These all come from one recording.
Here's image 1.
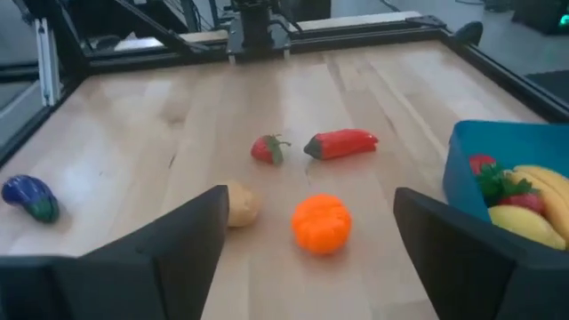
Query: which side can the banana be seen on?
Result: Right.
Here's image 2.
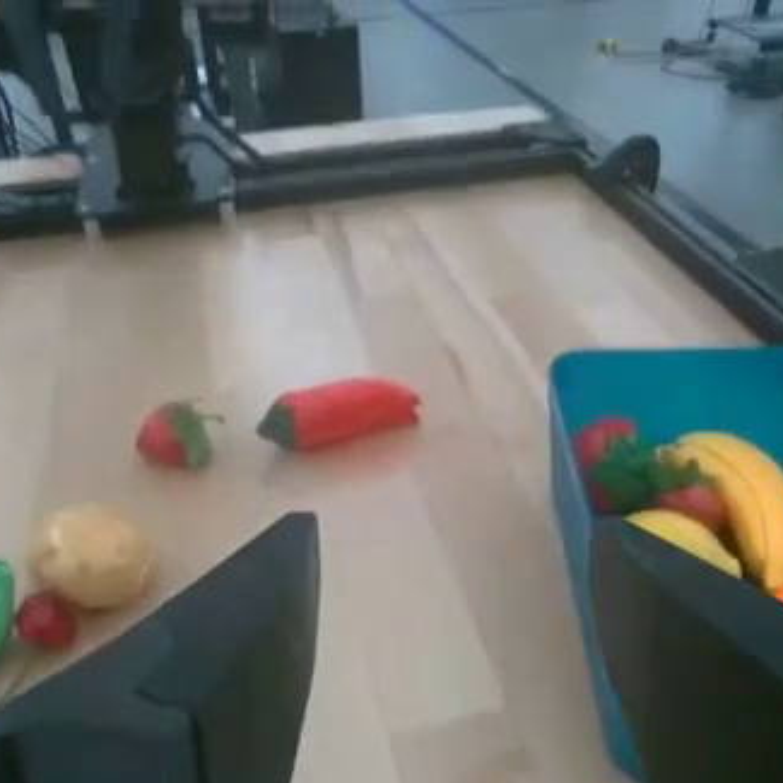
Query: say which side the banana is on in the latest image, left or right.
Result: Right.
